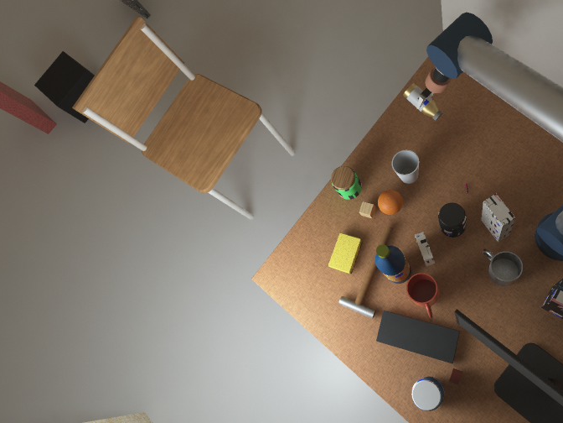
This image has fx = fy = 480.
- spatial distance the jar at (428,394) to the point at (271,149): 1.56 m
- depth of the jar at (428,394): 1.14 m
- estimated 3D distance, the point at (425,2) to the point at (441,65): 1.48 m
- the point at (271,149) distance to camera: 2.44 m
